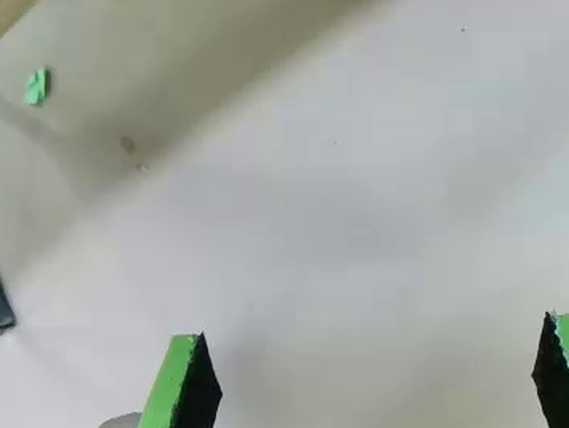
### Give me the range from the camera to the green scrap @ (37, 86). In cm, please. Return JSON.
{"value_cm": 27.9}

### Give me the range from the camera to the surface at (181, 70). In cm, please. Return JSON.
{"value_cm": 25.6}

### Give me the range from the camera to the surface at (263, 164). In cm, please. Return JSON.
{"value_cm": 24.5}

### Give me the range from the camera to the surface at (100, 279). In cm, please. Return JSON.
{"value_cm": 26.4}

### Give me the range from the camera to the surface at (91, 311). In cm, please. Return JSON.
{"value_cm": 26.5}

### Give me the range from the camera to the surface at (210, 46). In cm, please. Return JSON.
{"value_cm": 25.3}

